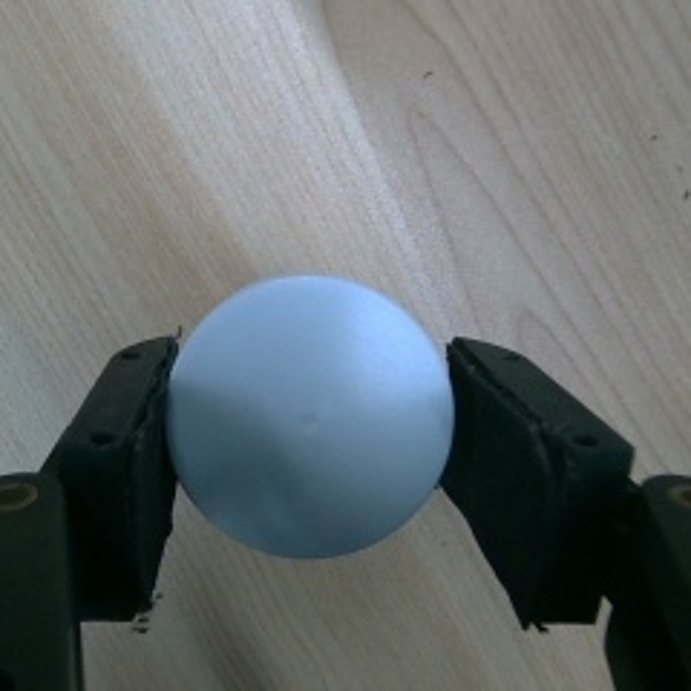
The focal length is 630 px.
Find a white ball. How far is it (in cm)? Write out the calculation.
Position in the image: (312, 398)
Edges: (310, 277), (310, 557)
Span in the image = 557 - 277 = 280 px
True span ≈ 3.9 cm
Depth = focal length × true span / span in the image = 630 × 3.9 / 280 = 8.8 cm
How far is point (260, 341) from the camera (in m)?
0.085
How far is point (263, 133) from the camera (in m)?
0.135
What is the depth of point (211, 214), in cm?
13.6
